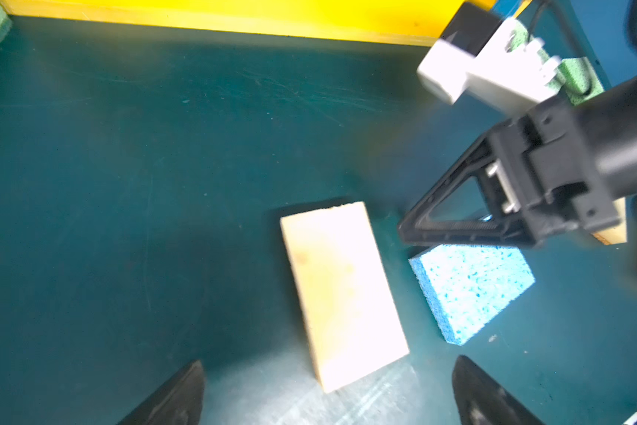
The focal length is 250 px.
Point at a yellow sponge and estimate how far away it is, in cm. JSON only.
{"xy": [343, 287], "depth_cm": 18.2}
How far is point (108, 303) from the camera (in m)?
0.156
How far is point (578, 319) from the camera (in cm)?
28.6
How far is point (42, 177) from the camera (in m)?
0.161
